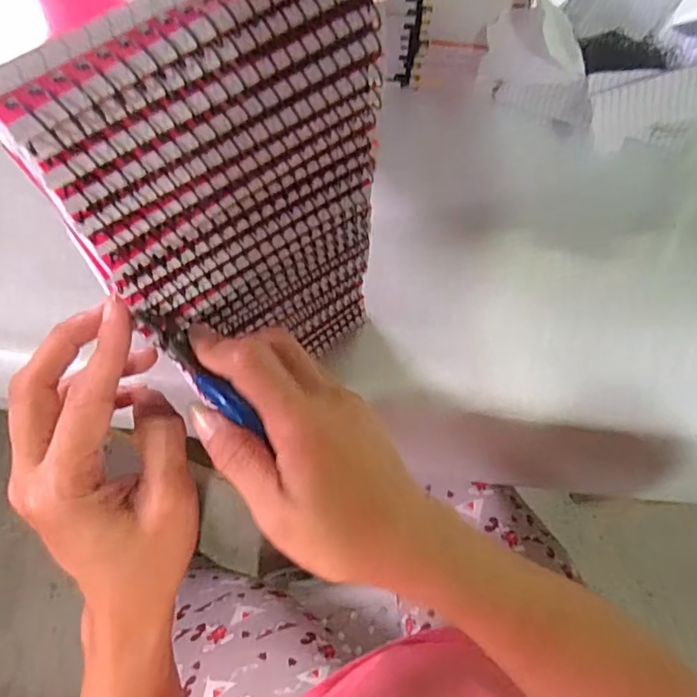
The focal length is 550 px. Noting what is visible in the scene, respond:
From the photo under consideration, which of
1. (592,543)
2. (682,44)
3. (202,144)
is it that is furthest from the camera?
(592,543)

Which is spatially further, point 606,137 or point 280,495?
point 606,137

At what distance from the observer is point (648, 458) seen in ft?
1.322

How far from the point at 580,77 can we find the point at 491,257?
159 millimetres

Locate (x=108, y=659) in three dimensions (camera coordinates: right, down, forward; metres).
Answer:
(-0.103, 0.133, 0.244)

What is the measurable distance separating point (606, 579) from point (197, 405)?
1161mm

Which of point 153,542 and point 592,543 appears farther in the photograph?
point 592,543

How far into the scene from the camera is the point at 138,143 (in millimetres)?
165

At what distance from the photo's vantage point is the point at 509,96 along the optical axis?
0.506 m

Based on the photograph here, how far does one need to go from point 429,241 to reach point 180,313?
268 millimetres

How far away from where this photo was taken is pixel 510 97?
0.505m

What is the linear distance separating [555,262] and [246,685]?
42.5 cm

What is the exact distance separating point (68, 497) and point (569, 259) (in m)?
0.399

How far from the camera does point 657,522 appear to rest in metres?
1.124

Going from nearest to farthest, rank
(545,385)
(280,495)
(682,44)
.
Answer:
(280,495)
(545,385)
(682,44)

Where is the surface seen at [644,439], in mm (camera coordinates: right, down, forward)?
(214, 66, 392)

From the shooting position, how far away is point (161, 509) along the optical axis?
0.230 meters

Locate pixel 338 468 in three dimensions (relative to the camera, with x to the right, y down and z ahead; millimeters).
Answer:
(-4, 48, 224)

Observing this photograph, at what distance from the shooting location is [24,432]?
226 millimetres

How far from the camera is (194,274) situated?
0.235 metres

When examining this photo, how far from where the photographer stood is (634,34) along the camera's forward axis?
528 millimetres

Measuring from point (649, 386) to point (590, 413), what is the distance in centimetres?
5.9

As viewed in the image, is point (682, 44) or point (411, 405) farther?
point (682, 44)
